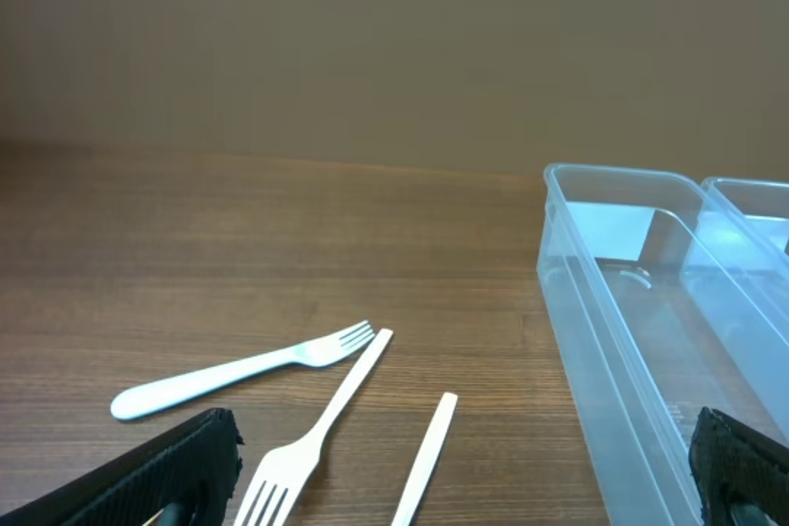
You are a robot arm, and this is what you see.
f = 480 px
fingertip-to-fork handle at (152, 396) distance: 27 cm
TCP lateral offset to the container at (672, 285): right 19 cm
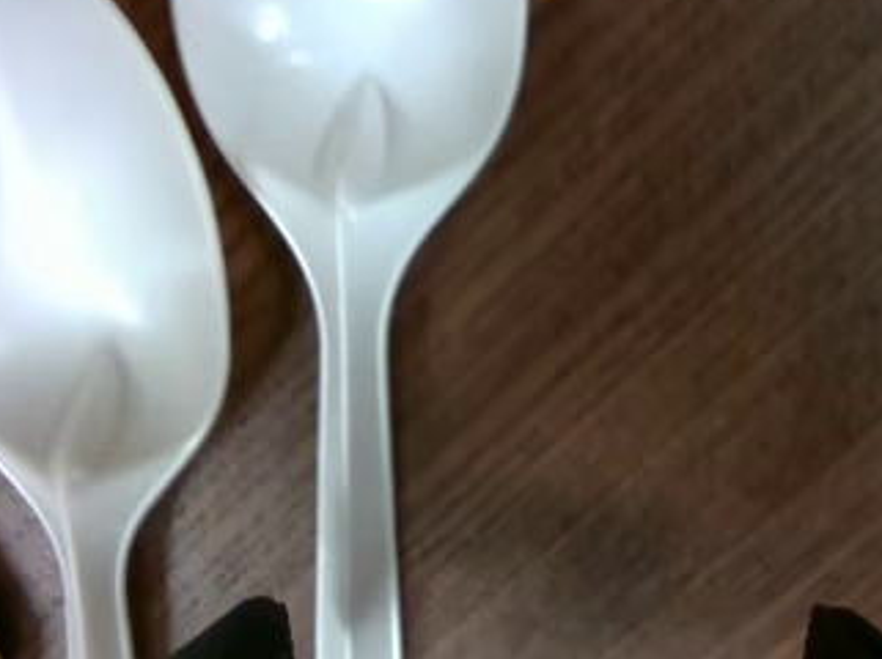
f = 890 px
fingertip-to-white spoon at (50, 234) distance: 7 cm
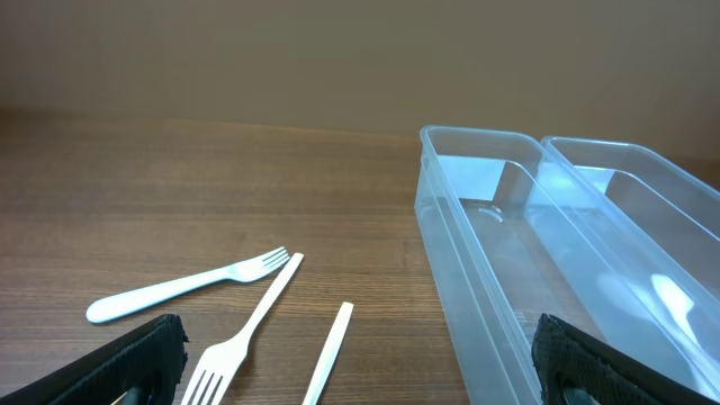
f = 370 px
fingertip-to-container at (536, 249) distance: 36 cm
